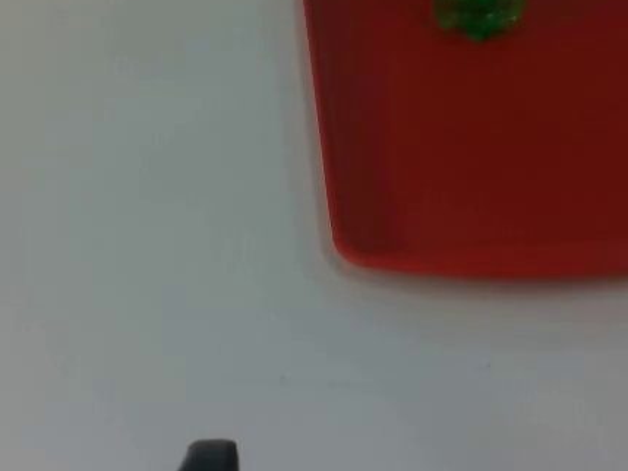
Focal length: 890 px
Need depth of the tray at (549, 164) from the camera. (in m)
about 0.546 m

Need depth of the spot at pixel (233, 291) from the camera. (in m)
about 0.489 m

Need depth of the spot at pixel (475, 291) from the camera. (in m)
about 0.488 m

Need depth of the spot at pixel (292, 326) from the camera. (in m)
about 0.474 m

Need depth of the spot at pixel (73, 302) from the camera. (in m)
about 0.486 m

